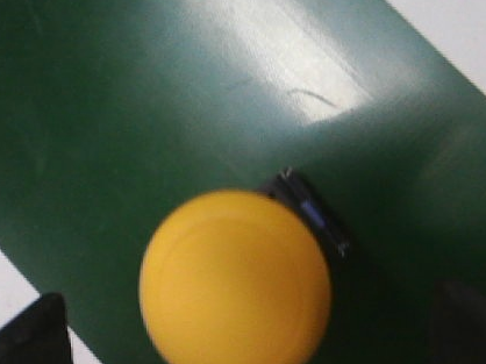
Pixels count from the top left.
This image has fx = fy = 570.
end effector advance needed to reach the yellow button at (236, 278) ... 6 millimeters.
